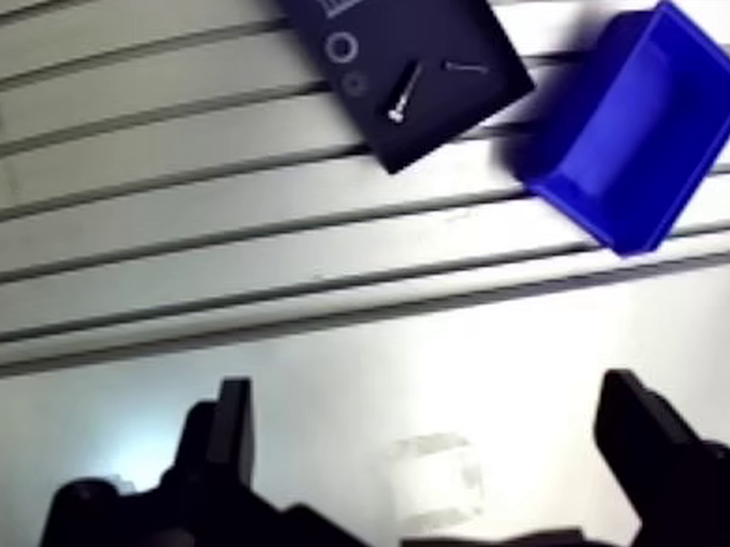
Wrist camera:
camera depth of pixel column 376, row 51: 50 centimetres
sensor-to-blue bin located at column 643, row 109 distance: 53 centimetres
pixel column 236, row 256 distance to camera: 54 centimetres
straight-line distance pixel column 228, row 277 to the tray located at column 426, row 19: 24 centimetres
distance from camera to pixel column 555, row 228: 56 centimetres
the slotted aluminium table located at column 75, row 195 depth: 51 centimetres
the tray located at column 426, row 19 camera range: 49 centimetres
depth reading for pixel column 228, row 277: 54 centimetres
